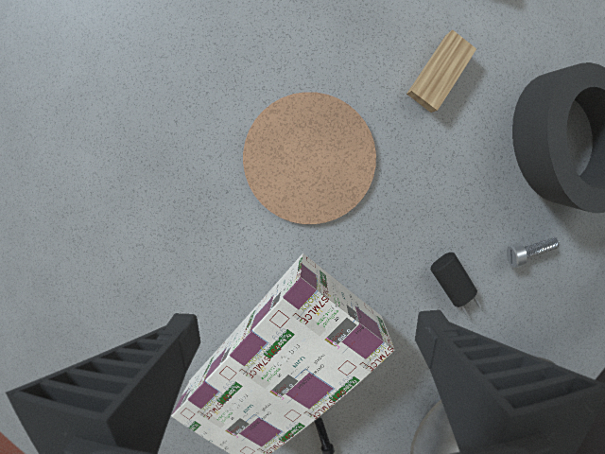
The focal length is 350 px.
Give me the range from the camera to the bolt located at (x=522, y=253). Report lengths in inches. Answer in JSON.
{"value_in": 9.3}
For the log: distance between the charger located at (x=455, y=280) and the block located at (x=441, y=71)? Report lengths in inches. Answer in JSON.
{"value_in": 6.0}
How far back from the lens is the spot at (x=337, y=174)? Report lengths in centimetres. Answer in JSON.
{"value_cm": 24.4}
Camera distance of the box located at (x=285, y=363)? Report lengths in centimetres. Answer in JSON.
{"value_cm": 22.1}
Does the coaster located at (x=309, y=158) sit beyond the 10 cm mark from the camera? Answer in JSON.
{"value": true}
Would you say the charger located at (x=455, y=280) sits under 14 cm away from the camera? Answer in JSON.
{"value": false}
